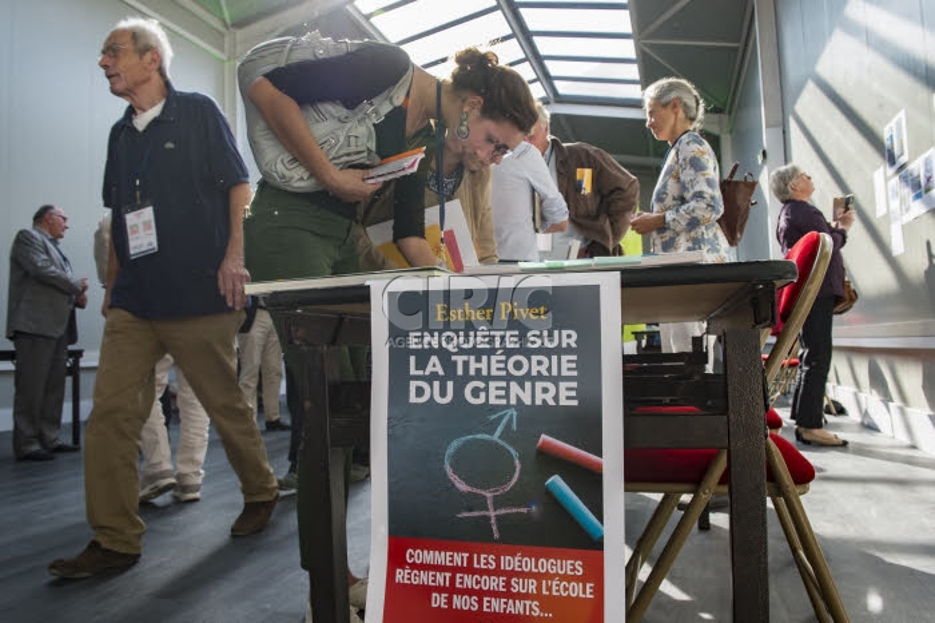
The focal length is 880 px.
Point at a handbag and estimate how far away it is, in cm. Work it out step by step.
Location: (736, 205)
Edges: (731, 245), (739, 163)
Span in pixels = √((739 − 731)² + (245 − 163)²) = 82 px
Physical span ≈ 37.2 cm
Distance from the camera = focal length × physical span ÷ span in pixels = 880 × 37.2 ÷ 82 = 399.2 cm
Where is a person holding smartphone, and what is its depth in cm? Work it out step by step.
Location: (823, 304)
Edges: (799, 167), (820, 443)
Span in pixels = √((820 − 799)² + (443 − 167)²) = 277 px
Physical span ≈ 151.0 cm
Distance from the camera = focal length × physical span ÷ span in pixels = 880 × 151.0 ÷ 277 = 479.7 cm
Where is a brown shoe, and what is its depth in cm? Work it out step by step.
Location: (92, 562)
Edges: (48, 568), (139, 555)
Span in pixels = √((139 − 48)² + (568 − 555)²) = 92 px
Physical span ≈ 28.5 cm
Distance from the camera = focal length × physical span ÷ span in pixels = 880 × 28.5 ÷ 92 = 272.6 cm
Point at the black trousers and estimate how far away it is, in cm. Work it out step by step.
Location: (814, 364)
Edges: (806, 427), (823, 297)
Span in pixels = √((823 − 806)² + (427 − 297)²) = 131 px
Physical span ≈ 70.4 cm
Distance from the camera = focal length × physical span ÷ span in pixels = 880 × 70.4 ÷ 131 = 472.9 cm
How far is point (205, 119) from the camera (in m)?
3.017
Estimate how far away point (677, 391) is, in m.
1.722
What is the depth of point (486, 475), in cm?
172.2
